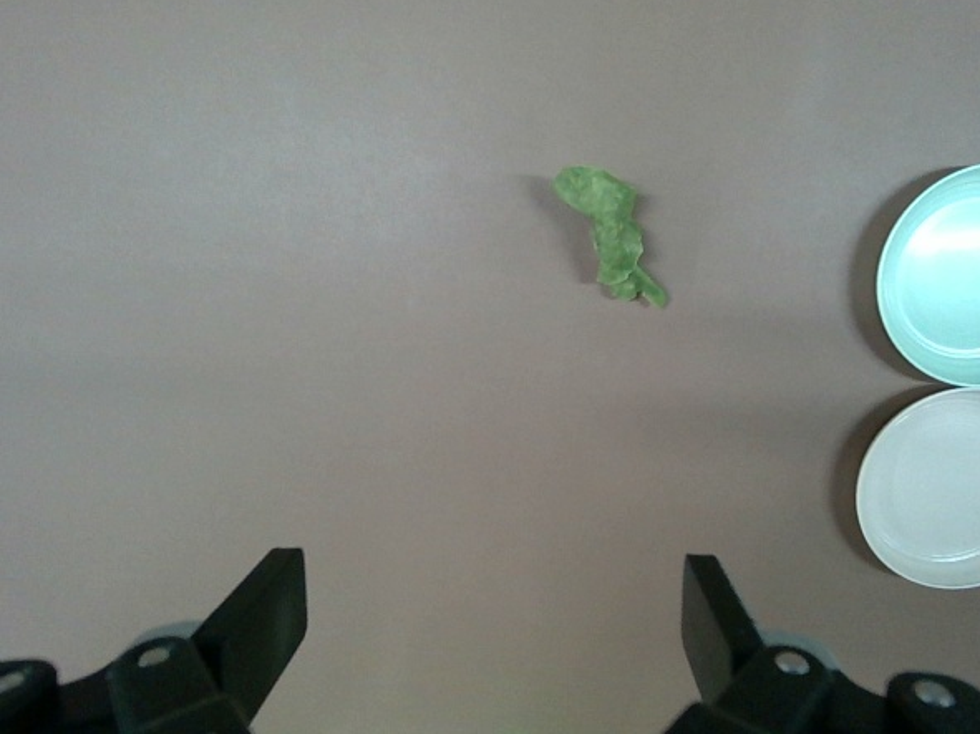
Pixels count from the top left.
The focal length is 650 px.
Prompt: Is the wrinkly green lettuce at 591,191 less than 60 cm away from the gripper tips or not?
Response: yes

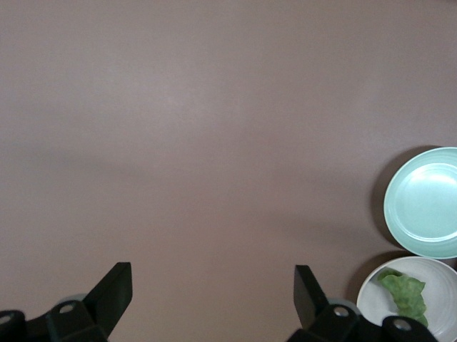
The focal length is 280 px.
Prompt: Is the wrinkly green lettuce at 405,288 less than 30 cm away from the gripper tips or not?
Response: no

